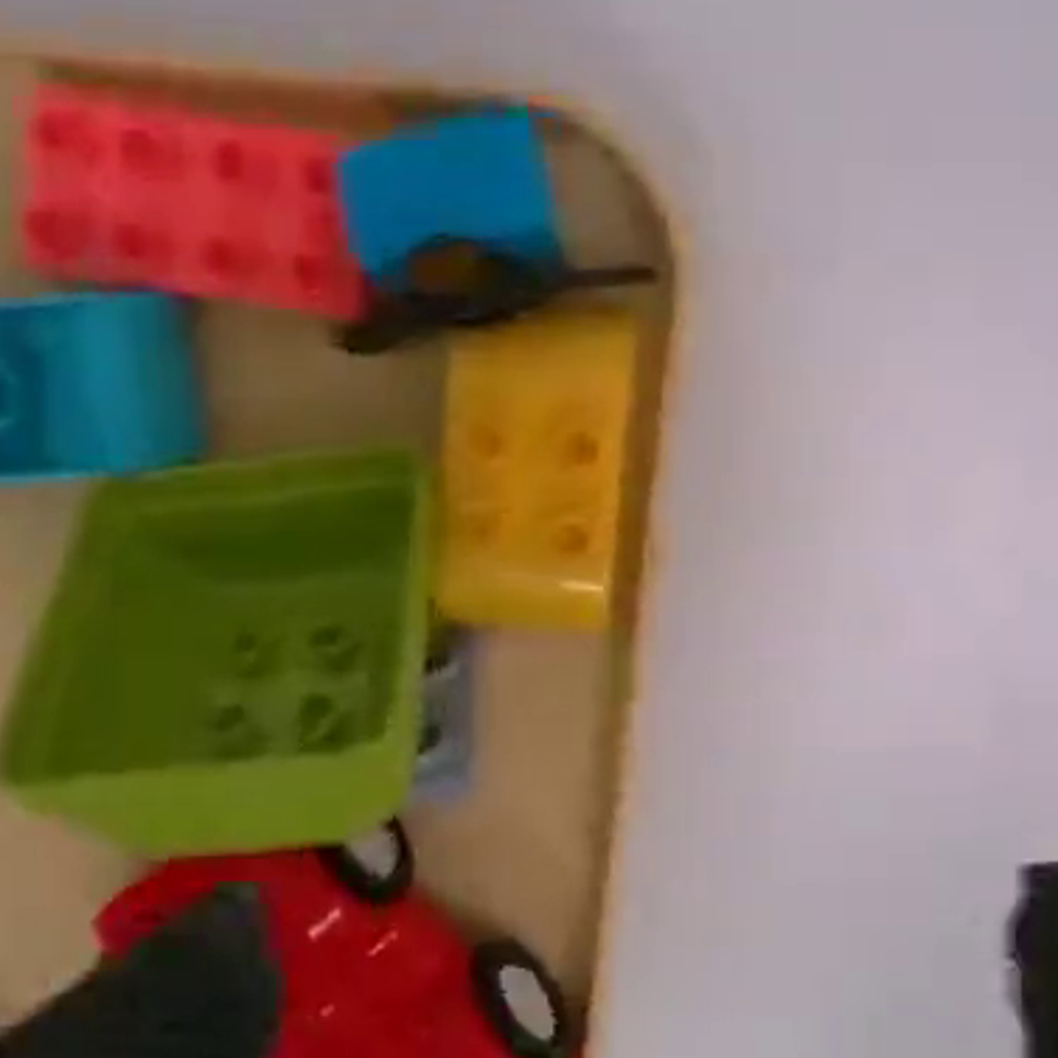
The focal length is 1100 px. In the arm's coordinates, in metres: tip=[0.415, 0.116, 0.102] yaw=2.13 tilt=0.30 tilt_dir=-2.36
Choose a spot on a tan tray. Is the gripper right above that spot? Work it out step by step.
Tan tray: pixel (613, 680)
Where the gripper would land: (687, 607)
Gap right in the image: about -0.014 m
Gap up in the image: about -0.013 m
Image right, in the arm's axes = (cos(yaw), sin(yaw)) = (cos(2.13), sin(2.13)) = (-0.531, 0.848)
Image up, in the arm's axes = (-sin(yaw), cos(yaw)) = (-0.848, -0.531)
Move = gap right * image right + gap up * image up = -0.014 * (-0.531, 0.848) + (-0.013) * (-0.848, -0.531) = (0.018, -0.005) m
Target = tip + move = (0.415, 0.116) + (0.018, -0.005) = (0.433, 0.111) m
Distance to move = sqrt(0.018^2 + (-0.005)^2) = 0.019 m
Lined up (within 0.02 m)? 0.019 < 0.02, so yes
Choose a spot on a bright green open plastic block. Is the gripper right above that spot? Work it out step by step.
Bright green open plastic block: pixel (225, 646)
Where the gripper would land: (687, 607)
Gap right in the image: about -0.079 m
Gap up in the image: about 0.000 m
Image right, in the arm's axes = (cos(yaw), sin(yaw)) = (cos(2.13), sin(2.13)) = (-0.531, 0.848)
Image up, in the arm's axes = (-sin(yaw), cos(yaw)) = (-0.848, -0.531)
Move = gap right * image right + gap up * image up = -0.079 * (-0.531, 0.848) + 0.000 * (-0.848, -0.531) = (0.042, -0.067) m
Target = tip + move = (0.415, 0.116) + (0.042, -0.067) = (0.457, 0.049) m
Distance to move = sqrt(0.042^2 + (-0.067)^2) = 0.079 m
Lined up (within 0.02 m)? 0.079 >= 0.02, so no
